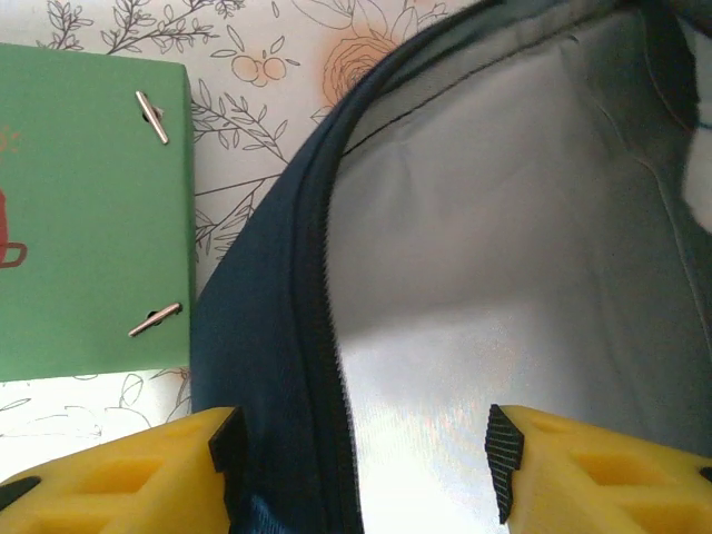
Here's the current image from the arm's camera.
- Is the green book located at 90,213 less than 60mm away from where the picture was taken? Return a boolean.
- false
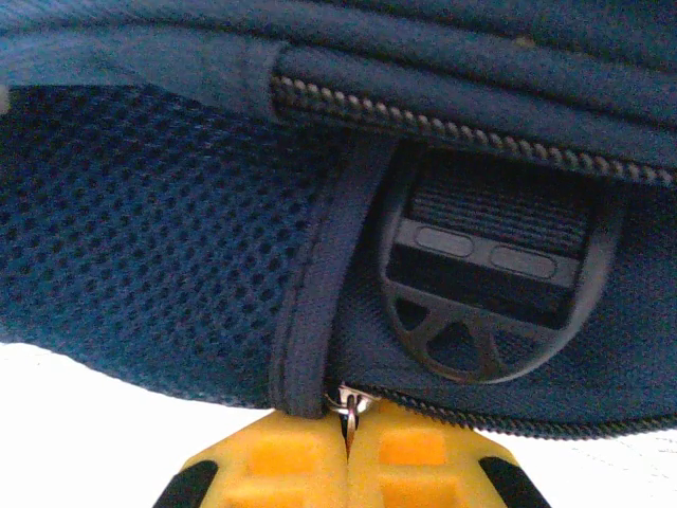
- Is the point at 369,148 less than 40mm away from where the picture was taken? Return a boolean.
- false
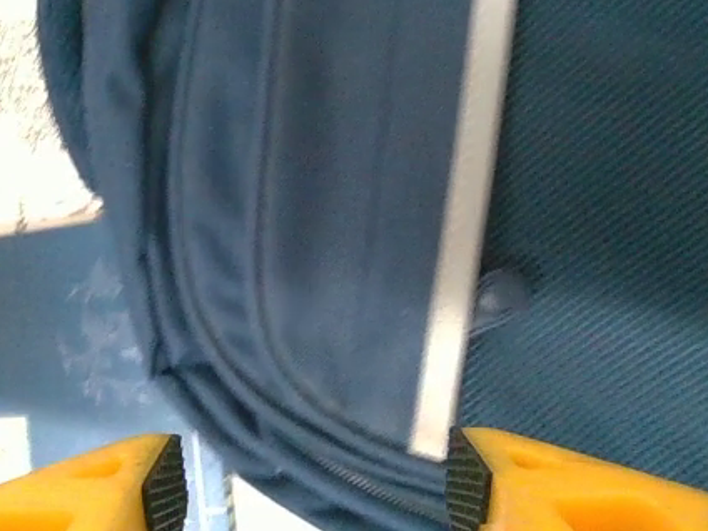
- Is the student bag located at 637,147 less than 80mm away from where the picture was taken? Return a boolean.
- false
